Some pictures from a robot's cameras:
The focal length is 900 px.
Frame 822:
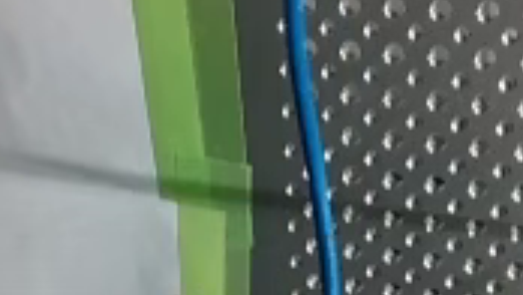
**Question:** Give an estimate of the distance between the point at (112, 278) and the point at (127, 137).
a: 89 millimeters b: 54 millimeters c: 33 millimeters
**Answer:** a

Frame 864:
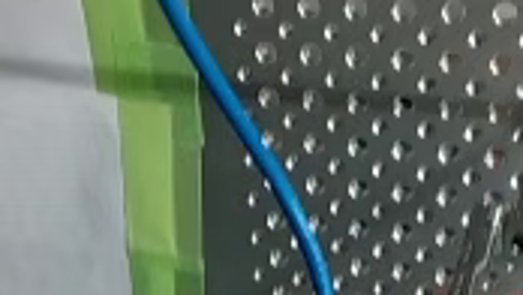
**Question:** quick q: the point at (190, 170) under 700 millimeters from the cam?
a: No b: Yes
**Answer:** b

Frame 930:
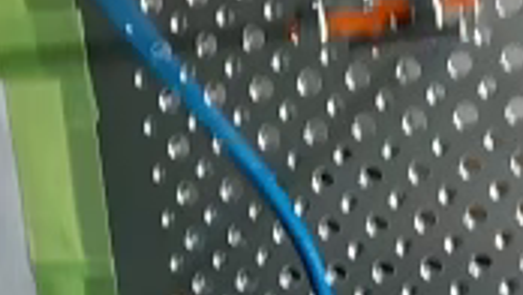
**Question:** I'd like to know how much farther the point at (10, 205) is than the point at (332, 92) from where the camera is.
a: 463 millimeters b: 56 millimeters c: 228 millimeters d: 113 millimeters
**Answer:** b

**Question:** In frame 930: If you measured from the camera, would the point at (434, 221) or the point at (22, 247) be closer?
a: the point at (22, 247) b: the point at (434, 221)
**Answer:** b

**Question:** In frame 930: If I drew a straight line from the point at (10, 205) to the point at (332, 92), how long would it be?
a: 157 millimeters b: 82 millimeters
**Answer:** a

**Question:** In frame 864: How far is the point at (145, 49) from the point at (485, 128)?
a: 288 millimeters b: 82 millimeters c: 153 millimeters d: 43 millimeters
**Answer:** c

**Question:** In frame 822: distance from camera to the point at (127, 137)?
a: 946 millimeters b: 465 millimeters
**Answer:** b

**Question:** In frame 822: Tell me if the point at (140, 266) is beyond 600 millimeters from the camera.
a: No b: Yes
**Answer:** a

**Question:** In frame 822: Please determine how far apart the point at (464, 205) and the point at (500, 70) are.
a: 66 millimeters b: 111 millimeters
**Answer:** a

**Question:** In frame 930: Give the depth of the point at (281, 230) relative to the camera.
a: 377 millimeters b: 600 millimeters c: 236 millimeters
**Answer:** a

